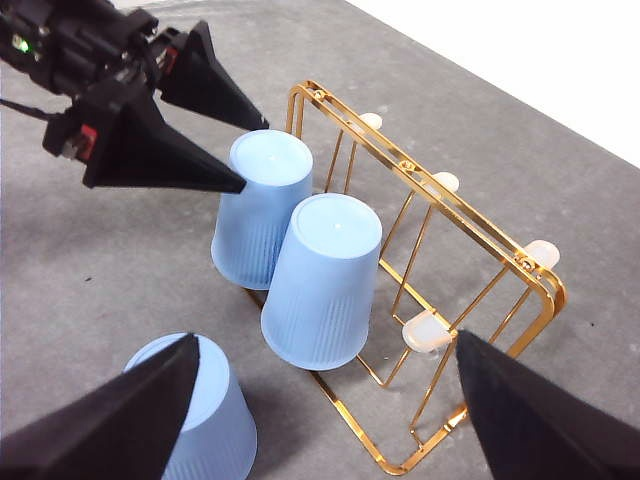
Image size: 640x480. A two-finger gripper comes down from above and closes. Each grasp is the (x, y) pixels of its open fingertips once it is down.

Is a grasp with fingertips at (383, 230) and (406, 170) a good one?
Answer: Yes

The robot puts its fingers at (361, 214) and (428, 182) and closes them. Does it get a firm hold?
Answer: Yes

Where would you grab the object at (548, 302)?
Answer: [[365, 191], [394, 177]]

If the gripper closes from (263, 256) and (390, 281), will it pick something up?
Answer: Yes

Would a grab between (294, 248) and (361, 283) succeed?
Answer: No

